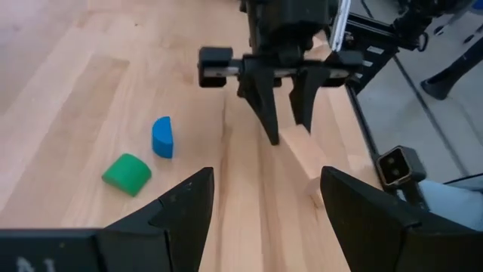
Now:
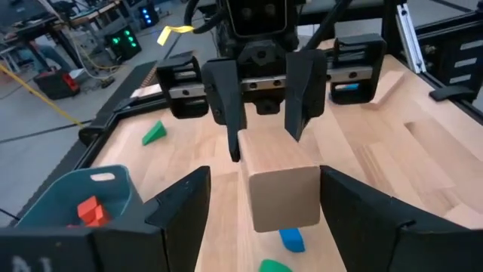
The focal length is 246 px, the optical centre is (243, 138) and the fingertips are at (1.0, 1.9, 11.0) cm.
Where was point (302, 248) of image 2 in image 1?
[169, 155]
